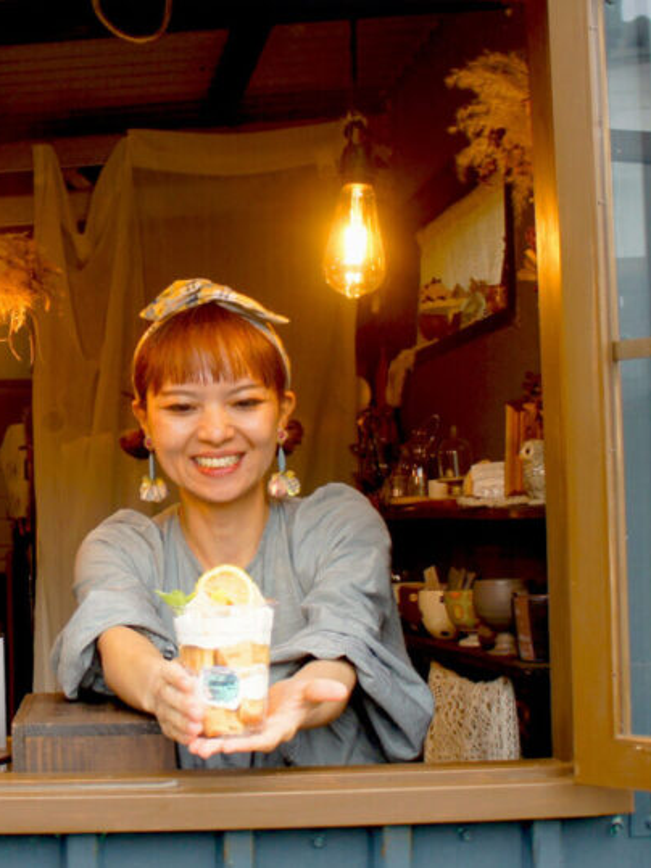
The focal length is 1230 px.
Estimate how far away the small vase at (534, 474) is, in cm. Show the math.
Opposite edges: (531, 439), (534, 500)
Real size ≈ 18.0 cm
Size in the image = sqrt((534 - 531)^2 + (500 - 439)^2) = 61 px
Depth = focal length * real size / size in the image = 1230 * 18.0 / 61 = 363.0 cm
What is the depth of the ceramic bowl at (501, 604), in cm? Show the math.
Opposite edges: (498, 578), (498, 632)
Real size ≈ 15.7 cm
Size in the image = 632 - 578 = 54 px
Depth = focal length * real size / size in the image = 1230 * 15.7 / 54 = 357.6 cm
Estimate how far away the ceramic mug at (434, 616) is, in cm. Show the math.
Opposite edges: (427, 587), (442, 639)
Real size ≈ 18.2 cm
Size in the image = sqrt((442 - 427)^2 + (639 - 587)^2) = 54 px
Depth = focal length * real size / size in the image = 1230 * 18.2 / 54 = 414.6 cm
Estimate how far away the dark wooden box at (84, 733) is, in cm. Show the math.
Opposite edges: (10, 742), (174, 744)
Real size ≈ 31.6 cm
Size in the image = sqrt((174 - 10)^2 + (744 - 742)^2) = 164 px
Depth = focal length * real size / size in the image = 1230 * 31.6 / 164 = 237.0 cm
